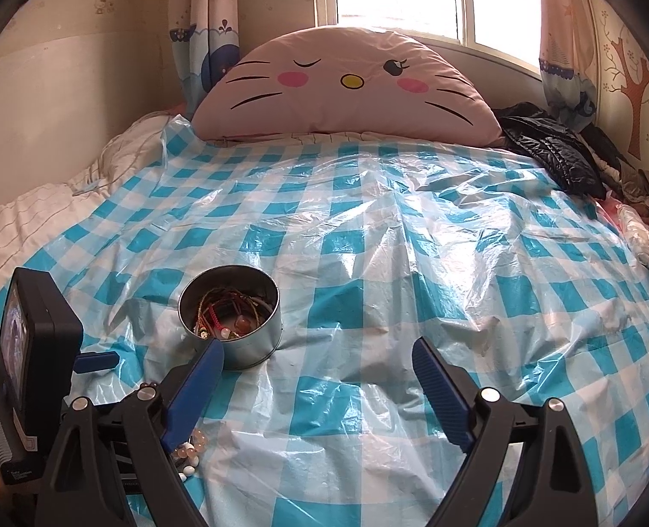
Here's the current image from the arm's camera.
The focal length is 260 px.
[request] Could you tell me how far apart the spot at pixel column 337, row 206 and the spot at pixel column 257, row 278 really are in metres? Answer in a sentence.
[reply] Taking depth into account, the spot at pixel column 337, row 206 and the spot at pixel column 257, row 278 are 0.230 m apart.
[request] Could you tell me how far apart the spot at pixel column 162, row 162 and the spot at pixel column 365, row 345 really are in metres? Answer in a sentence.
[reply] Taking depth into account, the spot at pixel column 162, row 162 and the spot at pixel column 365, row 345 are 0.699 m apart.
[request] Could you tell me how far apart the spot at pixel column 358, row 447 and the spot at pixel column 225, row 402 really are in metres? Answer in a sentence.
[reply] Taking depth into account, the spot at pixel column 358, row 447 and the spot at pixel column 225, row 402 are 0.115 m apart.
[request] Tell me the distance from the viewpoint to the spot at pixel column 289, row 166. I need it in metres. Answer in a sentence.
[reply] The depth of the spot at pixel column 289, row 166 is 0.643 m.
